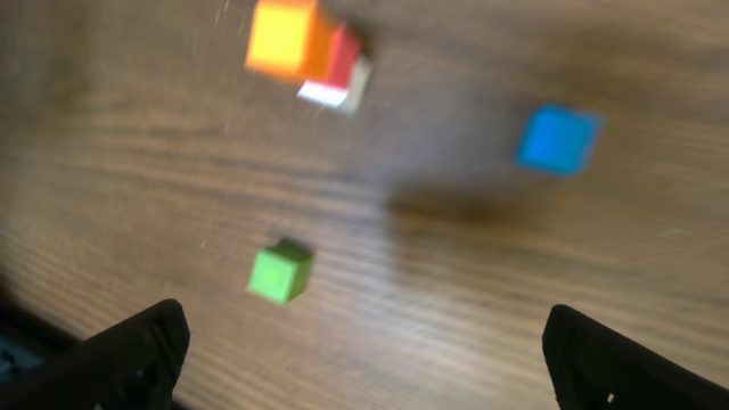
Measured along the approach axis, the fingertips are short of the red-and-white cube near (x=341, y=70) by 14.5 centimeters.
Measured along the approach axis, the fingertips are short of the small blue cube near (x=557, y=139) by 10.7 centimeters.
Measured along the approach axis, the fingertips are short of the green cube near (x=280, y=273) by 10.2 centimeters.
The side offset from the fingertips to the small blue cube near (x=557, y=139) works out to 8.5 centimeters to the right.
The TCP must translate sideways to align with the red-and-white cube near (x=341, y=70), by 2.3 centimeters to the left.
